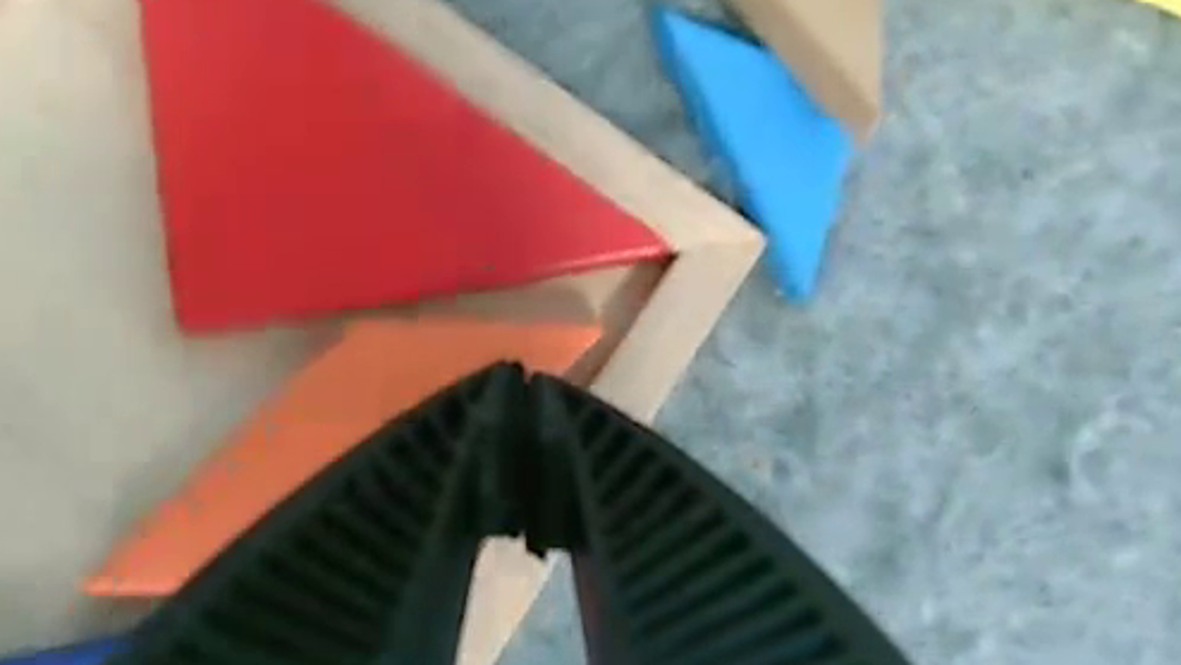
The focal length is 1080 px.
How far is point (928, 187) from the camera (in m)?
0.175
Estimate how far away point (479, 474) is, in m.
0.109
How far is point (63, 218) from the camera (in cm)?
15.2
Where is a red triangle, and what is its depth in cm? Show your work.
Position in the image: (328, 180)
Opposite edges: (207, 329), (403, 55)
Span in the image = sqrt((403 - 207)^2 + (329 - 55)^2) = 337 px
True span: about 4.6 cm
Distance = focal length * true span / span in the image = 1080 * 4.6 / 337 = 14.7 cm
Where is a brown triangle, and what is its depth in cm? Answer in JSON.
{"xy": [806, 1], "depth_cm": 16.3}
